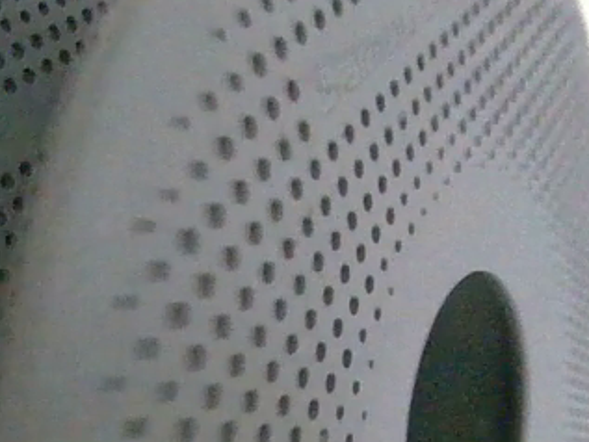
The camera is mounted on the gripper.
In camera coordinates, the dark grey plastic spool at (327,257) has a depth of 7.9 cm.
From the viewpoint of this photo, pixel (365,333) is 8.6 cm away.
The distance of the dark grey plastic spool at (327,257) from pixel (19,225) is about 7.6 cm.
